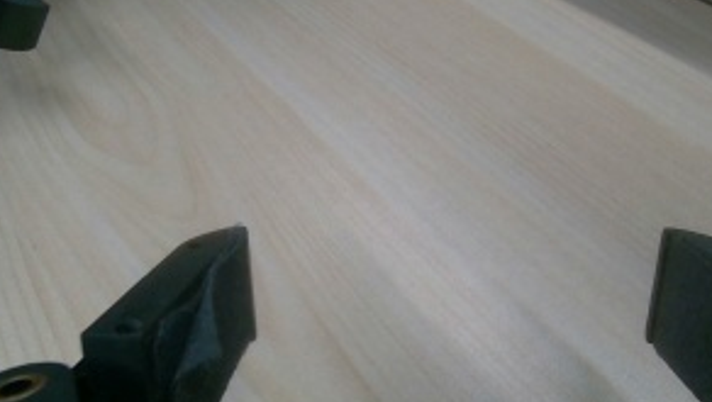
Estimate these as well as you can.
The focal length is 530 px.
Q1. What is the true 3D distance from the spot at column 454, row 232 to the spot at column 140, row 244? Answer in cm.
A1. Somewhere around 9.4 centimeters.

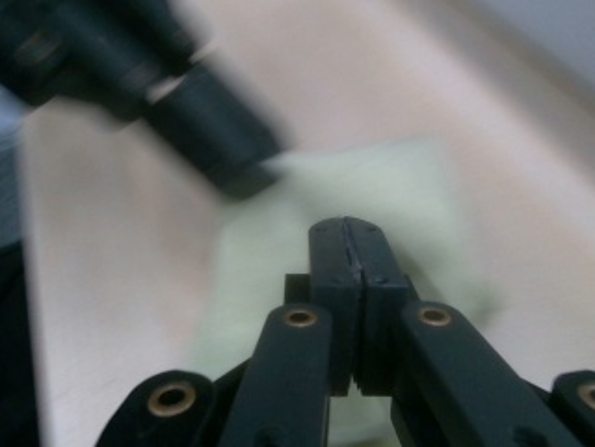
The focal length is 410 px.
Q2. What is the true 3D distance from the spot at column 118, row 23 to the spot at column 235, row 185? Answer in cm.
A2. Somewhere around 5.3 centimeters.

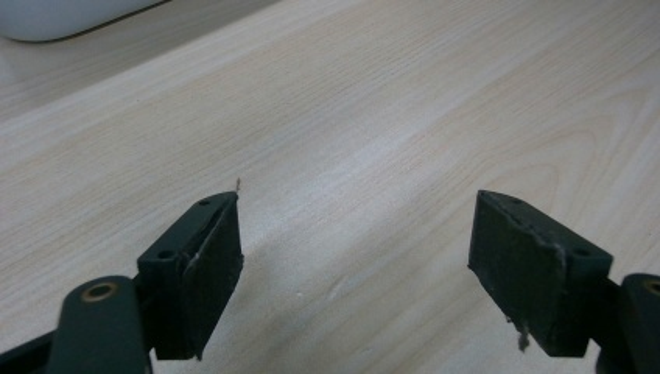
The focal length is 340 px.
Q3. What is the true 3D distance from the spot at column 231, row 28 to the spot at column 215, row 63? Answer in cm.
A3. Somewhere around 2.3 centimeters.

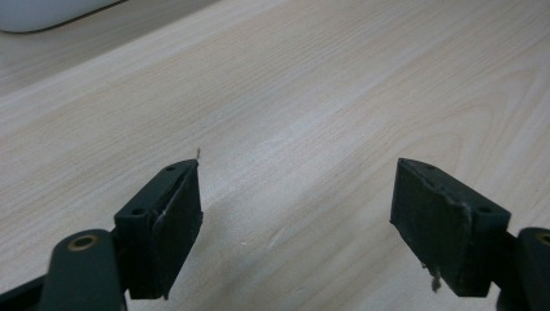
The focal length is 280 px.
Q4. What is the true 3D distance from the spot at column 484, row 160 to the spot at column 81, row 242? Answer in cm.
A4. Somewhere around 16.6 centimeters.

